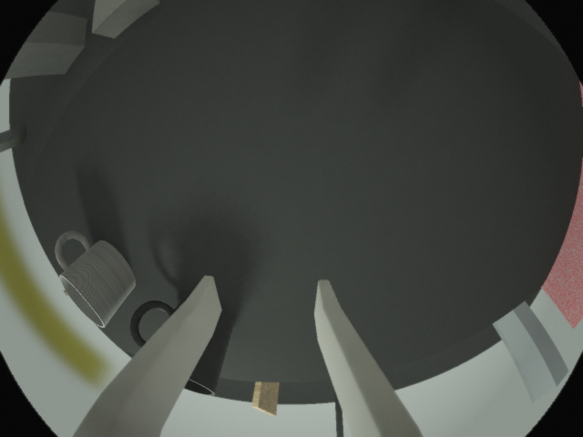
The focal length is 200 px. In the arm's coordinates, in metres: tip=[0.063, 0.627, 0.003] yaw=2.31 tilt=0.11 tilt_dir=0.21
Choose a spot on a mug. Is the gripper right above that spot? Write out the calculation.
Mug: at (96, 278)
Spot straight below the gripper: (281, 223)
Gap right in the picture ≈ -0.203 m
Gap up in the picture ≈ -0.054 m
Picture right, in the arm's axes = (cos(yaw), sin(yaw)) = (cos(2.31), sin(2.31)) = (-0.674, 0.739)
Picture up, in the arm's axes = (-sin(yaw), cos(yaw)) = (-0.739, -0.674)
Move = gap right * picture right + gap up * picture up = -0.203 * (-0.674, 0.739) + (-0.054) * (-0.739, -0.674) = (0.177, -0.114) m
Target = tip + move = (0.063, 0.627) + (0.177, -0.114) = (0.240, 0.513) m
Length of the move = sqrt(0.177^2 + (-0.114)^2) = 0.211 m
Lined up (within 0.02 m)? 0.211 >= 0.02, so no
